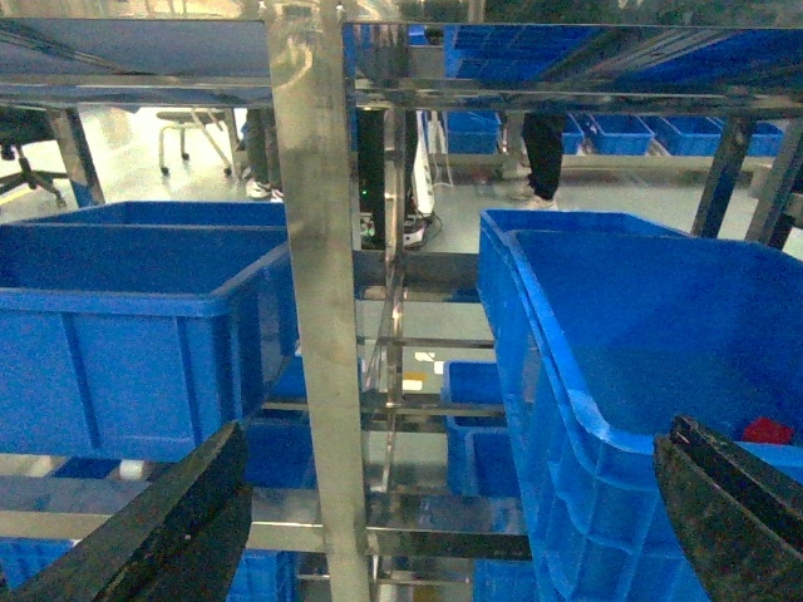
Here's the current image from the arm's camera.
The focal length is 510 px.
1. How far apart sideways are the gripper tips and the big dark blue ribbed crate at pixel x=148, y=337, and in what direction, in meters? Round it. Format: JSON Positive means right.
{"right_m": -0.24}
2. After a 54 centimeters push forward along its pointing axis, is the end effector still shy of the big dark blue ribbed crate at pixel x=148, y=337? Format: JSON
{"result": false}
